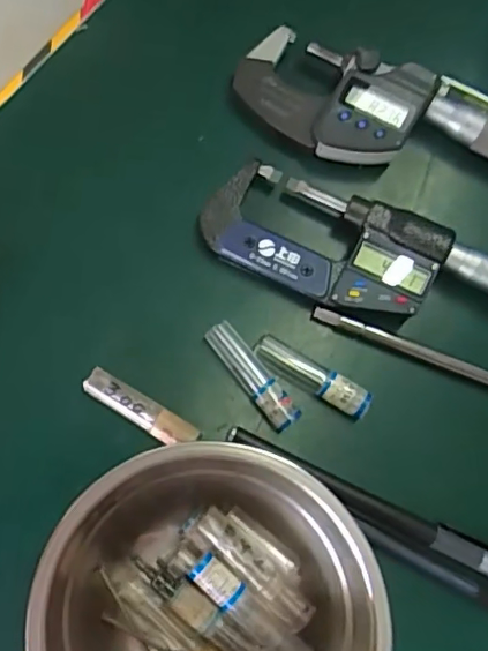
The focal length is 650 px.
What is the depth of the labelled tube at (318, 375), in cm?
30.2
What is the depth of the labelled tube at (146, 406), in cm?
30.0
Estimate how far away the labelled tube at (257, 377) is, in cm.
30.2
